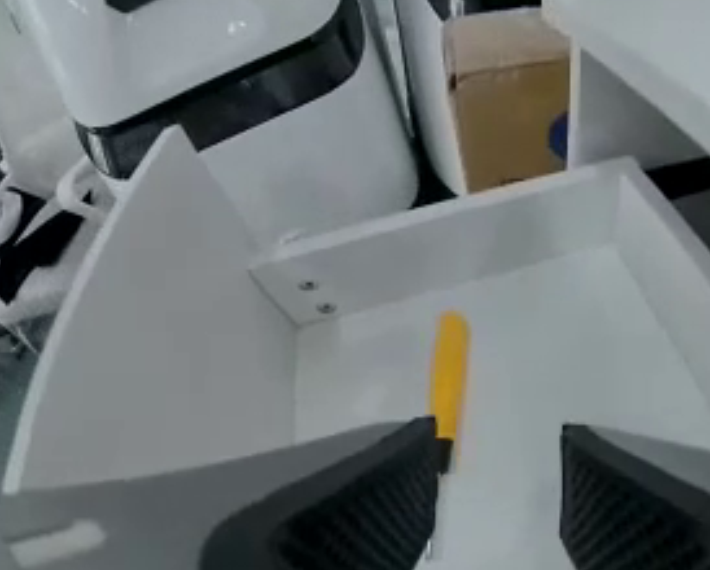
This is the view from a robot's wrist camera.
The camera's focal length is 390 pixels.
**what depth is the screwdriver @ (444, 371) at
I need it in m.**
0.275 m

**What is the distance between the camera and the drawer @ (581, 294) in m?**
0.265 m

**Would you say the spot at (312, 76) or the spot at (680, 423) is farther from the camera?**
The spot at (312, 76)

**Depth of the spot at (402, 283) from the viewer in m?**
0.308 m

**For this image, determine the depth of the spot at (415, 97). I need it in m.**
0.798 m

